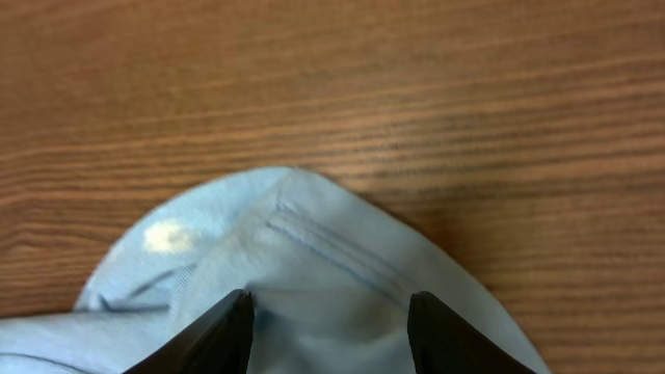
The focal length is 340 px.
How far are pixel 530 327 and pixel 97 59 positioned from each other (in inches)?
8.06

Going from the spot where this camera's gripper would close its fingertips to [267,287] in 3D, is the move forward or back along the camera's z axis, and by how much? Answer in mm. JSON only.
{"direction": "forward", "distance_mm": 19}

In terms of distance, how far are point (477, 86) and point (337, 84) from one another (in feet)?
0.169

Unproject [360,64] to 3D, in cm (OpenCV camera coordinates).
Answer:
(1.2, -4.7, 13.0)

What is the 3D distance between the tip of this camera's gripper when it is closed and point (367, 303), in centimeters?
2.2

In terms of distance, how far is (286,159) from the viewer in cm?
13.1

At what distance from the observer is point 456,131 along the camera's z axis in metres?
0.121

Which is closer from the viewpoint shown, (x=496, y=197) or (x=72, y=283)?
(x=496, y=197)

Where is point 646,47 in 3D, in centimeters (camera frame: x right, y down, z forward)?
(10.8, -4.7, 11.4)

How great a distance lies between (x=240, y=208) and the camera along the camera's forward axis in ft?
0.417

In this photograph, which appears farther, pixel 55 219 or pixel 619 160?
pixel 55 219

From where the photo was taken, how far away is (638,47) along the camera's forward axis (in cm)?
11.4

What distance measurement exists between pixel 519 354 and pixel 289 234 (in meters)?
0.085

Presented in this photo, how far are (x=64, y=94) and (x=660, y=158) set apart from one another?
9.25 inches

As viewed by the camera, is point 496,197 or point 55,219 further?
point 55,219

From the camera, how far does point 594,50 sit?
116 millimetres

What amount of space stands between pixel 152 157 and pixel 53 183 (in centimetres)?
5.0

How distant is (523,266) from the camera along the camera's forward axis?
0.368 ft

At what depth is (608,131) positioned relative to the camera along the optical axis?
0.370ft

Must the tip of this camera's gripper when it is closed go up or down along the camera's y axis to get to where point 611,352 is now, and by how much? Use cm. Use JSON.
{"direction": "down", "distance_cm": 1.8}

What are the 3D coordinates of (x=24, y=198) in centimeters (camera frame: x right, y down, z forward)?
(-13.7, 0.6, 14.9)

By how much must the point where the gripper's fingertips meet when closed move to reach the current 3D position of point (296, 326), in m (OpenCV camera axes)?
(-0.011, 0.012, 0.017)

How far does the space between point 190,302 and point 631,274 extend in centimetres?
14.7

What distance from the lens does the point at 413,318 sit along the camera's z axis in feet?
0.305

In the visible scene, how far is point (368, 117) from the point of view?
0.127m
